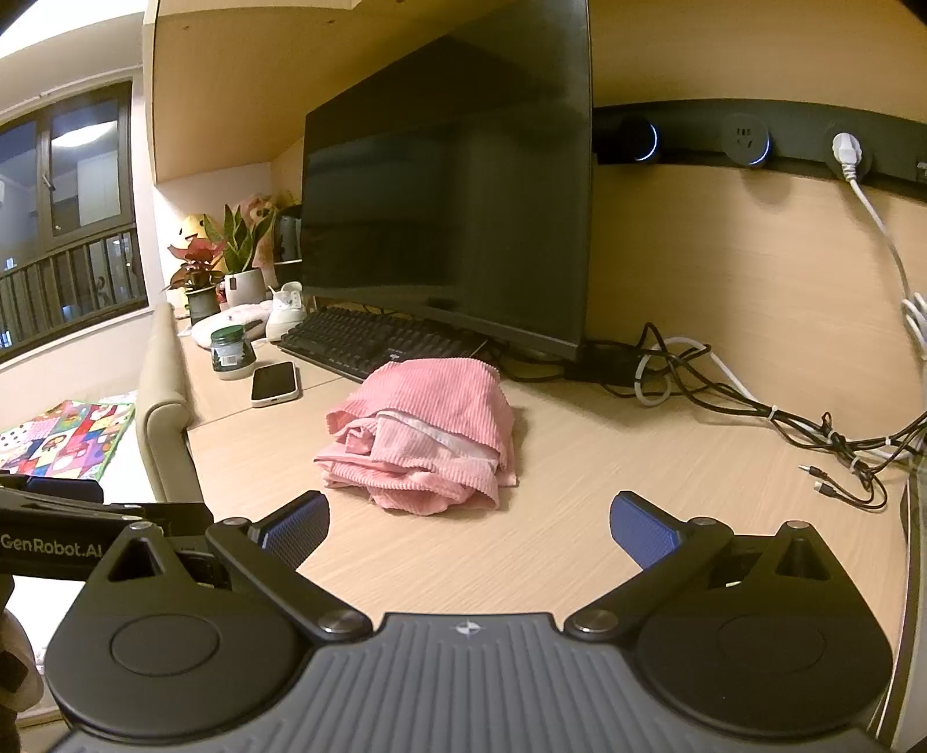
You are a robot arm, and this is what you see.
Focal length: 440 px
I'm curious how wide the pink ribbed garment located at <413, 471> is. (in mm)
170mm

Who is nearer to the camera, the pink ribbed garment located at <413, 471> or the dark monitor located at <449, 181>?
the pink ribbed garment

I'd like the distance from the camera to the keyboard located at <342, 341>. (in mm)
692mm

